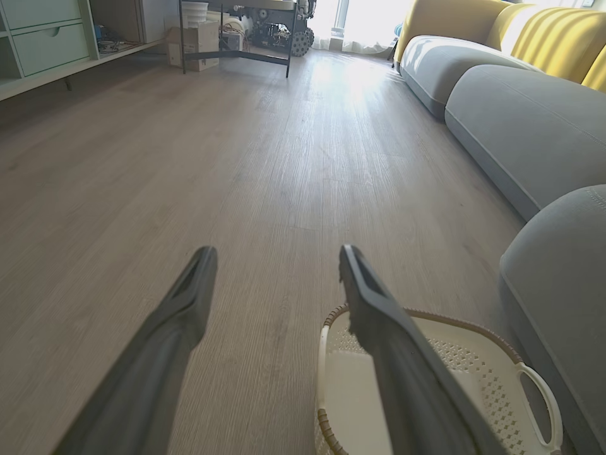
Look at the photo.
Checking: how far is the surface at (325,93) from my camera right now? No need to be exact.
About 2.0 m.

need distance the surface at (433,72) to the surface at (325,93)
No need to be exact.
About 0.7 m.

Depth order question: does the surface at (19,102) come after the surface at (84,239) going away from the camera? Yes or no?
Yes.

